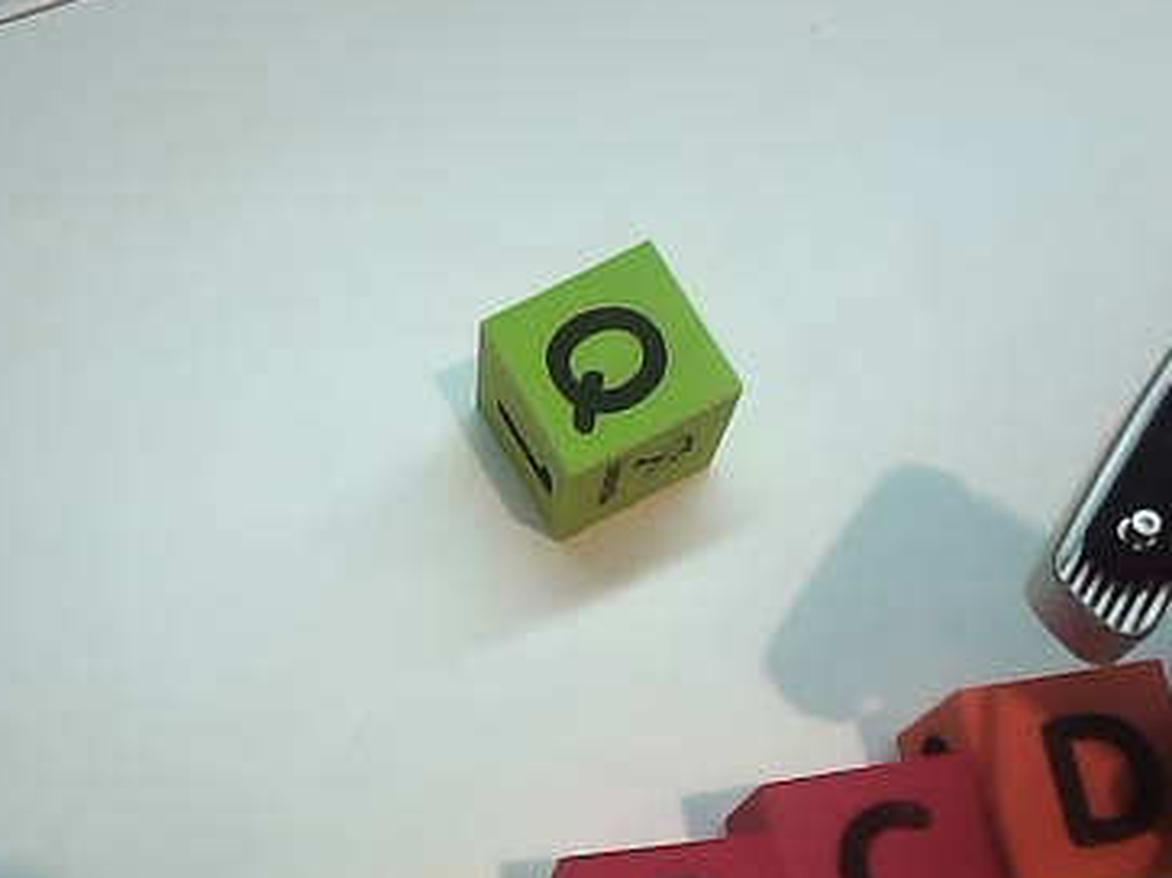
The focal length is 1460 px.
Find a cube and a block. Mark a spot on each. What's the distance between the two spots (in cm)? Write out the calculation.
Cube: at (1079, 753), depth ~ 34.1 cm
Block: at (605, 379), depth ~ 37.9 cm
Difference across the image ~ 14.1 cm
Depth difference = 37.9 - 34.1 = 3.8 cm
Total distance = sqrt(difference across the image**2 + depth difference**2) = sqrt(14.1**2 + 3.8**2) = 14.6 cm
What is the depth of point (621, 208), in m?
0.451
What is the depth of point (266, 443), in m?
0.430
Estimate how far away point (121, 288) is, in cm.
44.5
